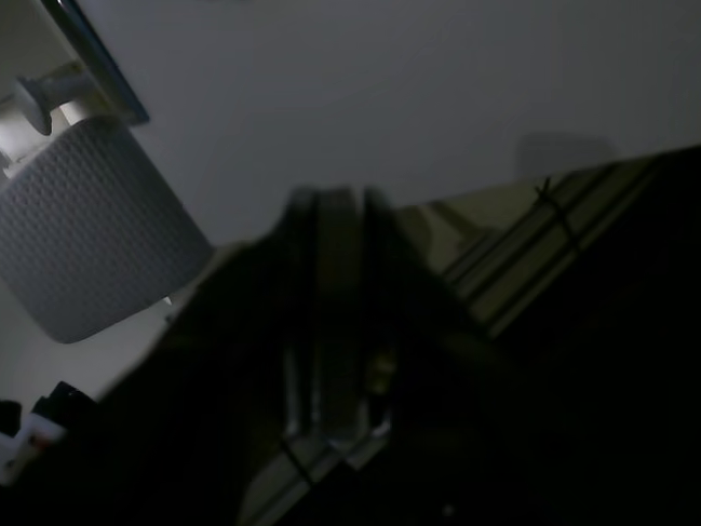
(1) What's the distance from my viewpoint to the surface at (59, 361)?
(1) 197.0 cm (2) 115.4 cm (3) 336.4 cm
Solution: 3
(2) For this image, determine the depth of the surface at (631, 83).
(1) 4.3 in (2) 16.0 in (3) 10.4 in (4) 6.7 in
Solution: 4
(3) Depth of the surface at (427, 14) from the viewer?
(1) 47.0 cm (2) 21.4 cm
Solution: 2
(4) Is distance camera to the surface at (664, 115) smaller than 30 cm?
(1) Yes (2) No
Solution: 1
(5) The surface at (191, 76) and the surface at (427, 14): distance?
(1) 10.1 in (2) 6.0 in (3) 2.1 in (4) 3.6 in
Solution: 1
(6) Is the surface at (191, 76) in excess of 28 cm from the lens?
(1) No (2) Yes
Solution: 2
